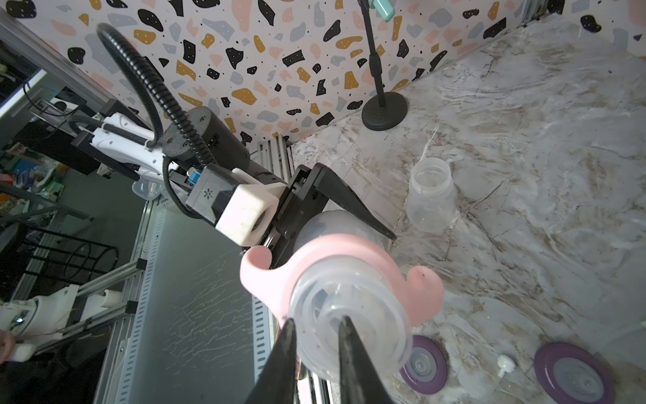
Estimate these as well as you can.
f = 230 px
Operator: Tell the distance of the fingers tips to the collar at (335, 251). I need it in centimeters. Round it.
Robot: Approx. 3 centimetres
